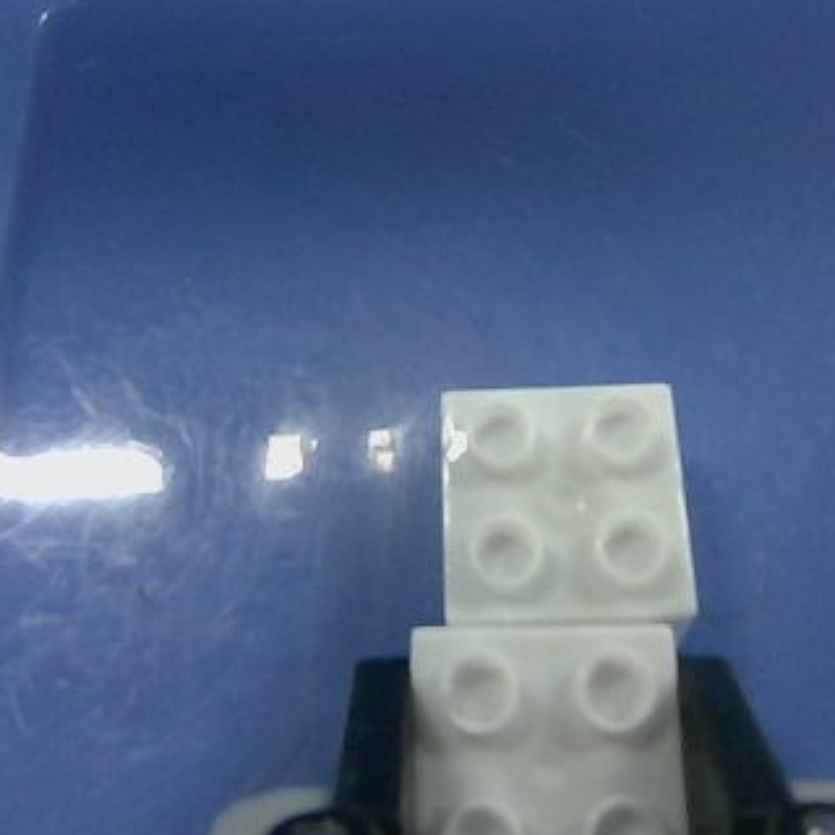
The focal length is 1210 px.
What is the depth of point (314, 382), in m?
0.191
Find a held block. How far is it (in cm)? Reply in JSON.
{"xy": [549, 771], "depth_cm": 14.1}
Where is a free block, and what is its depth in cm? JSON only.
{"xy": [564, 497], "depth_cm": 16.0}
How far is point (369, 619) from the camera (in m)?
0.173
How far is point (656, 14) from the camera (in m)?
0.224
